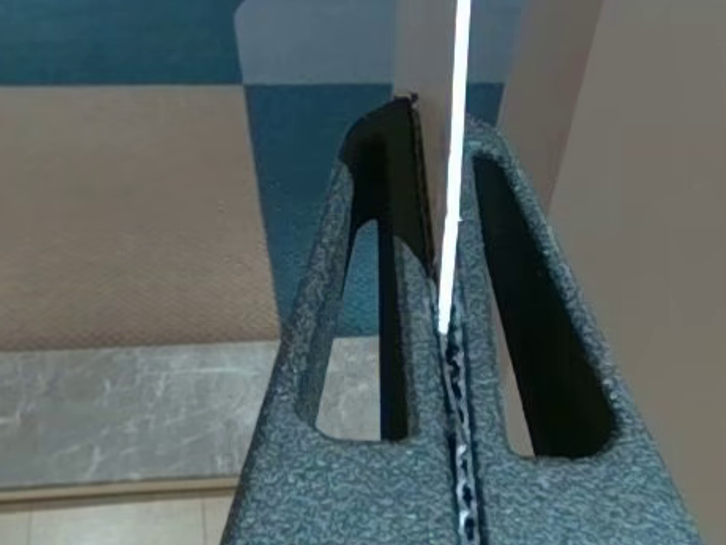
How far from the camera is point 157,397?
104.3 centimetres

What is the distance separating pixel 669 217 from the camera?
0.653m

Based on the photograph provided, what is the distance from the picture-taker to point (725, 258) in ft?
1.881

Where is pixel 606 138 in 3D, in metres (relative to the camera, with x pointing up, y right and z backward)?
(0.105, 0.186, -0.790)

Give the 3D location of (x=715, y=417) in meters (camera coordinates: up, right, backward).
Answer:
(-0.079, 0.195, -0.582)

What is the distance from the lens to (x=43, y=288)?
3.921 feet

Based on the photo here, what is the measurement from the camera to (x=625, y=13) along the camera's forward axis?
2.433ft

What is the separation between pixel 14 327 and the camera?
1139 millimetres

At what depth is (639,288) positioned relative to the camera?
70.3cm

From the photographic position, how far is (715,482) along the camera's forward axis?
581mm

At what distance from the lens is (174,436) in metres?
1.001
